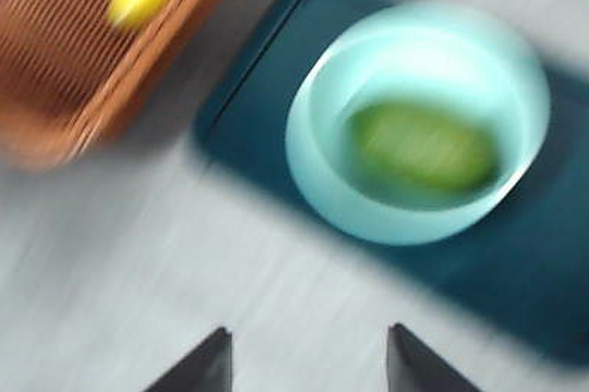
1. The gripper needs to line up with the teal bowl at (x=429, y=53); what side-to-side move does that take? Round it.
7 centimetres to the right
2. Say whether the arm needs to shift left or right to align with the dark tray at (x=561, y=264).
Right
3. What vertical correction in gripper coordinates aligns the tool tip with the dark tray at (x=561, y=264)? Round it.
9 centimetres down
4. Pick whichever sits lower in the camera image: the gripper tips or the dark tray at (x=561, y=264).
The gripper tips
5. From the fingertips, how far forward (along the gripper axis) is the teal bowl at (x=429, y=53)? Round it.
26 centimetres
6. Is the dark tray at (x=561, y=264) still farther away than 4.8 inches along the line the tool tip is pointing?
Yes
